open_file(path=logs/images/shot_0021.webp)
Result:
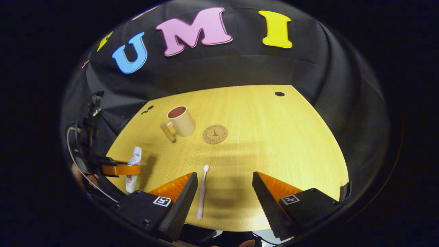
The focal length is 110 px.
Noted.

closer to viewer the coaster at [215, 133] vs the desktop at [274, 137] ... The desktop
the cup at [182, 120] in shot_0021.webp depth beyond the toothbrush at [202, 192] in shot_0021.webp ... 12.1 cm
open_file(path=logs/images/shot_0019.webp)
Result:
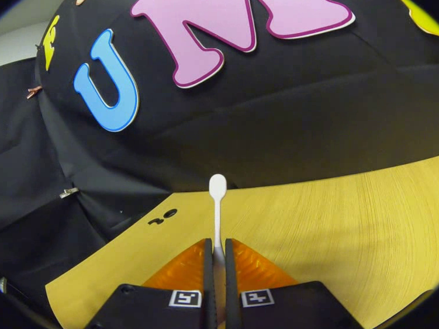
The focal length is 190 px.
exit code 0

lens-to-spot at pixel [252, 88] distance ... 30.6 cm
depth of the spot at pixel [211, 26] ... 24.5 cm
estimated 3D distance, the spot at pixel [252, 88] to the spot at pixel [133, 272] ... 50.8 cm
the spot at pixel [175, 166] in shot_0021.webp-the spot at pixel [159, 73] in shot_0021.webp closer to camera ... The spot at pixel [175, 166] in shot_0021.webp
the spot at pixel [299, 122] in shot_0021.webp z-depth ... 33.1 cm
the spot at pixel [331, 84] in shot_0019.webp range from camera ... 24.3 cm
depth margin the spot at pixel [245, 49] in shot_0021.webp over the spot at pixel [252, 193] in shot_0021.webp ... 21.4 cm
